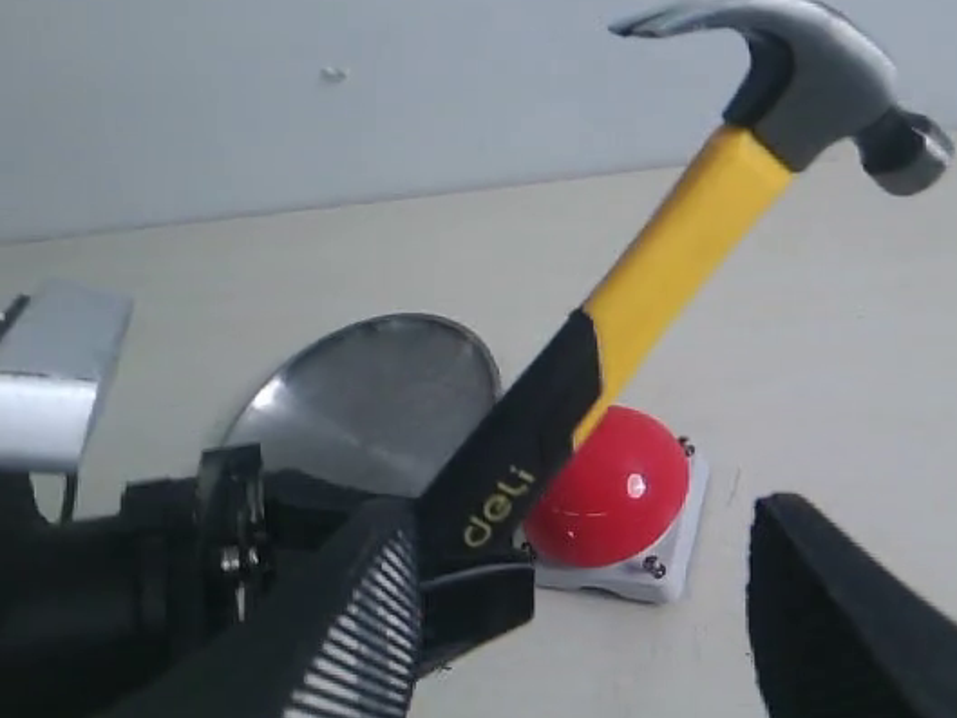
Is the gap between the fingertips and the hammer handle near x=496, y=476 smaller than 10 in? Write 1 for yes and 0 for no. 1
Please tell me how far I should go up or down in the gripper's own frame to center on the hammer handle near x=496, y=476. down by 2.4 in
